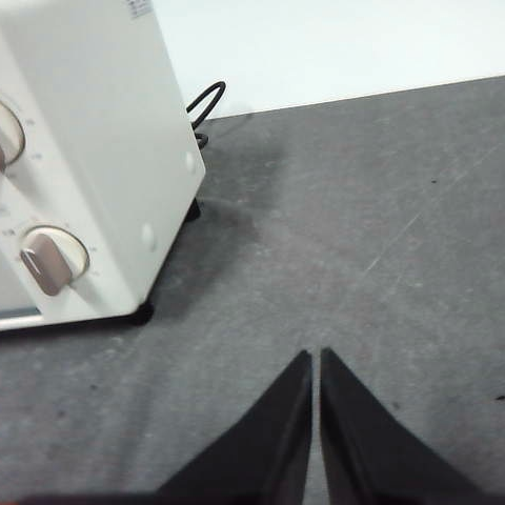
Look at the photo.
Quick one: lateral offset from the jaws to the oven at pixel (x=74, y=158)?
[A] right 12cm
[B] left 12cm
[B] left 12cm
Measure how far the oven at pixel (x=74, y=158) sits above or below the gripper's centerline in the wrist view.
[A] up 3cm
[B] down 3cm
[A] up 3cm
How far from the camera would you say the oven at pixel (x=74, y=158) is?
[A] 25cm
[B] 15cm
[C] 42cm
[A] 25cm
